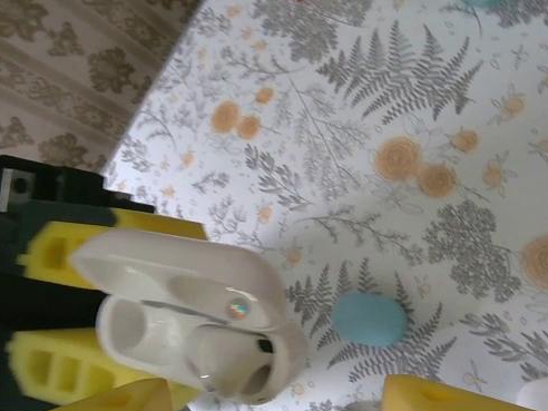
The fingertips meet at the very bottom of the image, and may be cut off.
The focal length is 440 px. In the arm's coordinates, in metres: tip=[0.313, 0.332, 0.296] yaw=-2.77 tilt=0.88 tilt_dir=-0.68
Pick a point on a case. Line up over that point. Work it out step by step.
Case: at (196, 326)
Spot straight below the gripper: (467, 368)
Offset right in the image ≈ -0.026 m
Offset up in the image ≈ 0.016 m
Image right, in the arm's axes = (cos(yaw), sin(yaw)) = (cos(-2.77), sin(-2.77)) = (-0.932, -0.363)
Image up, in the arm's axes = (-sin(yaw), cos(yaw)) = (0.363, -0.932)
Move = offset right · image right + offset up · image up = -0.026 · (-0.932, -0.363) + 0.016 · (0.363, -0.932) = (0.030, -0.005) m
Target = tip + move = (0.313, 0.332) + (0.030, -0.005) = (0.343, 0.327) m
Length of the move = √(0.030² + (-0.005)²) = 0.030 m
Lined up before moving (within 0.02 m)? 0.030 ≥ 0.02, so no
